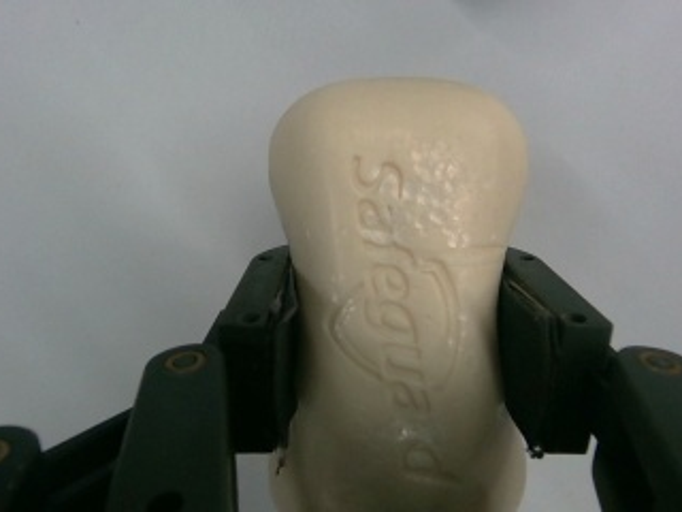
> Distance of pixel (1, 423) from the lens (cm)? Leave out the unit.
15.8
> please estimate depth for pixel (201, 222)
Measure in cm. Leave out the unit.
16.6
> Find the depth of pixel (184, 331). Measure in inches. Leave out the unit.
6.4
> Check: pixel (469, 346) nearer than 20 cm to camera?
yes
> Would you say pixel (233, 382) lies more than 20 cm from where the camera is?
no
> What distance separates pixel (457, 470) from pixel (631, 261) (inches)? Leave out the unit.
5.2
